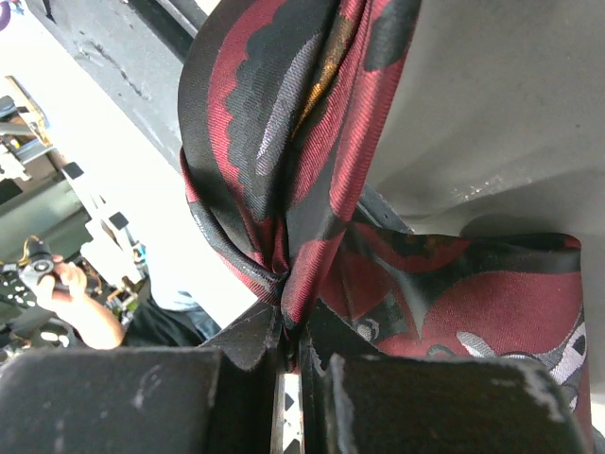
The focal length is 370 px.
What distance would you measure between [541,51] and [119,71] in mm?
244

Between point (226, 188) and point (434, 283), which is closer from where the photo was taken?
point (226, 188)

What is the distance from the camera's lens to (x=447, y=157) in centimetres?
11.4

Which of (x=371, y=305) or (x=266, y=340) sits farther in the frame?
(x=371, y=305)

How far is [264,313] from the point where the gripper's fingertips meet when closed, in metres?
0.051

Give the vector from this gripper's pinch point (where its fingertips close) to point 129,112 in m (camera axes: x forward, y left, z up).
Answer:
(0.125, 0.125, 0.108)

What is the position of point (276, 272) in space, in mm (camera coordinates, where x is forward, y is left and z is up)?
(107, 7, -12)

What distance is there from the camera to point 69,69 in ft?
1.062

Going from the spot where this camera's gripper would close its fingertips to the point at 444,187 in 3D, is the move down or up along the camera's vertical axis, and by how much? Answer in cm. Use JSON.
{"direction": "up", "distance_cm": 3.4}

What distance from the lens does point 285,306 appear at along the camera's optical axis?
10.1cm

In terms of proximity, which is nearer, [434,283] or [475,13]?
[475,13]

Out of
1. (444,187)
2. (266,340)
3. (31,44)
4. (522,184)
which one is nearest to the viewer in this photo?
(266,340)

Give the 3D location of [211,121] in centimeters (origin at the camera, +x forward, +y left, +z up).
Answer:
(10.2, 2.5, 3.0)

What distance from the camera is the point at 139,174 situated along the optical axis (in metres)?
0.387

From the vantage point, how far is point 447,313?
0.402ft

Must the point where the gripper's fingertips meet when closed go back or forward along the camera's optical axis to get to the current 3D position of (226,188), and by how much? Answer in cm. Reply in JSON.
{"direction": "back", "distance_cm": 4.3}

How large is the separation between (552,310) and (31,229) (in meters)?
6.392

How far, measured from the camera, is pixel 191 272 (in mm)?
548

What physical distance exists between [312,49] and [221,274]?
36.0 cm

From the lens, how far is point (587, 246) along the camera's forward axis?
10.1 centimetres

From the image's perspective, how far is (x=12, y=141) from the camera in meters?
3.289

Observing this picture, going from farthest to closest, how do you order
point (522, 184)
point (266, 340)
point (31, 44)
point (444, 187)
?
point (31, 44)
point (444, 187)
point (522, 184)
point (266, 340)

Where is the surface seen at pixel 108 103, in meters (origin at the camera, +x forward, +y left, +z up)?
(0.309, 0.164, 0.107)

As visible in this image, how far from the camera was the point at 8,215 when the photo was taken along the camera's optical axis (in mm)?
5003

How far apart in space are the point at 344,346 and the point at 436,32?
8.0 cm

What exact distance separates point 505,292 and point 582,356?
0.098ft

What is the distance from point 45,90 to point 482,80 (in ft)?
1.705
